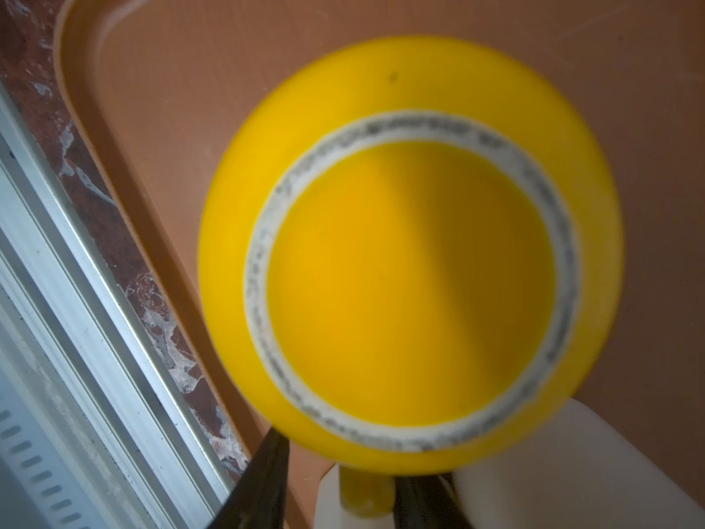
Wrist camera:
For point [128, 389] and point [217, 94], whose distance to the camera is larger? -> point [128, 389]
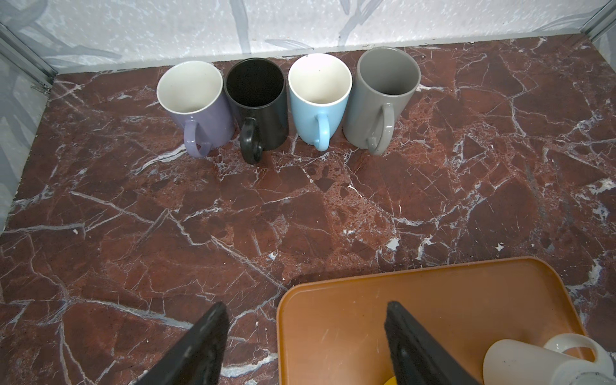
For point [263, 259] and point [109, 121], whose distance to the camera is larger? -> point [109, 121]
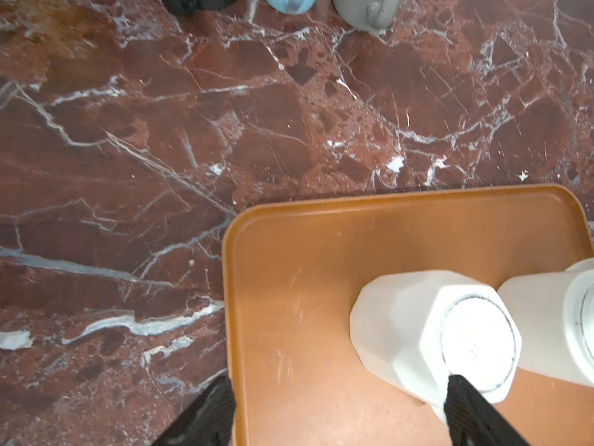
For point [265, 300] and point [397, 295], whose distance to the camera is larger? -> point [265, 300]
